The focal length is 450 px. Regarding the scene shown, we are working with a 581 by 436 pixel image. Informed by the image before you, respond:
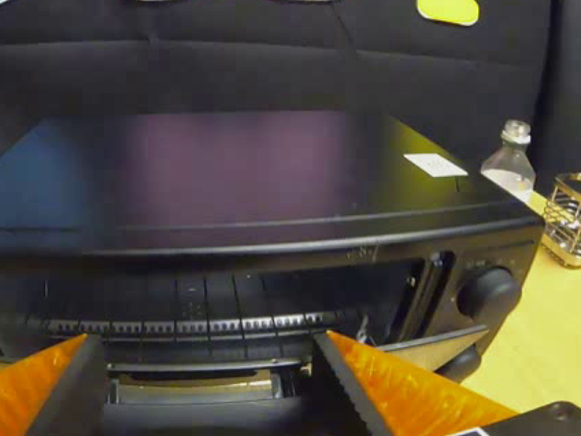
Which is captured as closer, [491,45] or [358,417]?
[358,417]

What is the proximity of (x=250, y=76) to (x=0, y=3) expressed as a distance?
0.436 m

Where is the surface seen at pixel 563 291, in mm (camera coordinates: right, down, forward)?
(320, 106, 444)

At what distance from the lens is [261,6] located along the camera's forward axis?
0.639m

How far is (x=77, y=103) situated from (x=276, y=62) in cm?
33.7

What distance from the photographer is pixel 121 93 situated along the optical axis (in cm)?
65.2

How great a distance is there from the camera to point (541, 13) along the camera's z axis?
2.638 feet

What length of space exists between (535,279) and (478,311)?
305 mm

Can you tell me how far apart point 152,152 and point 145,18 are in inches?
18.11

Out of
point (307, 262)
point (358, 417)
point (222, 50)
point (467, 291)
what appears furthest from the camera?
point (222, 50)

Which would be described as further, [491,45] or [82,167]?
[491,45]

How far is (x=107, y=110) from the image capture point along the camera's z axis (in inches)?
25.96

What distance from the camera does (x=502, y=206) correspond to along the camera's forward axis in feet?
0.774

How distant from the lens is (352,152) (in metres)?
0.297

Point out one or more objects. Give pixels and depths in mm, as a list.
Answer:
- small white rectangular sticker [435,165]: 285 mm
- black box-shaped toaster oven [207,204]: 217 mm

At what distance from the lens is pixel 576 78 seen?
0.861 metres

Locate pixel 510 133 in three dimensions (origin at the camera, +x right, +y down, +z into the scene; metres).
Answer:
(0.237, -0.092, 0.428)

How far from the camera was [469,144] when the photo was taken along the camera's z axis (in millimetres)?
908
